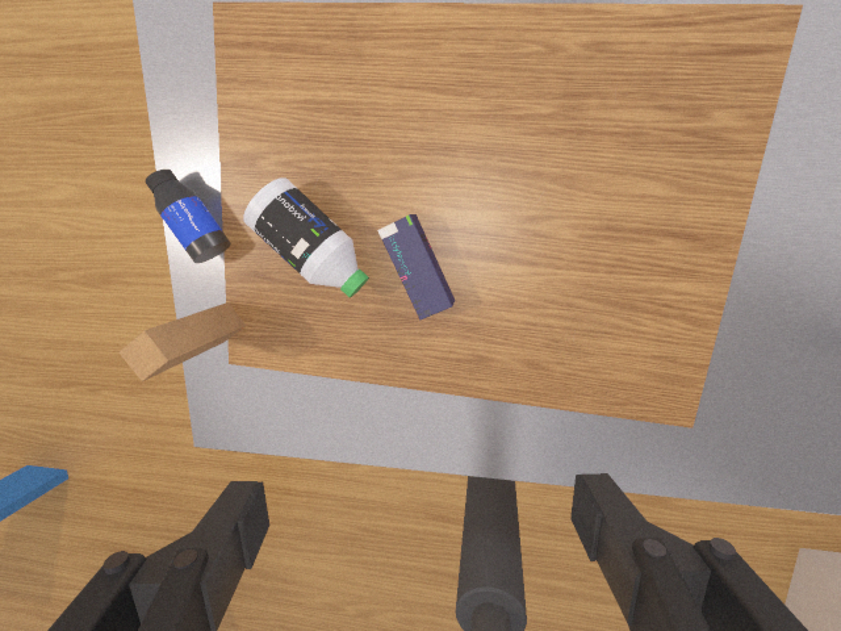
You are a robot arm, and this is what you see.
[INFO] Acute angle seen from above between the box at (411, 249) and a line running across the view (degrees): 65°
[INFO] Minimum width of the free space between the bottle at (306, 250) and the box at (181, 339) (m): 0.107 metres
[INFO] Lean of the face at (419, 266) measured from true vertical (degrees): 90°
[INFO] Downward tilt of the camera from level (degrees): 73°
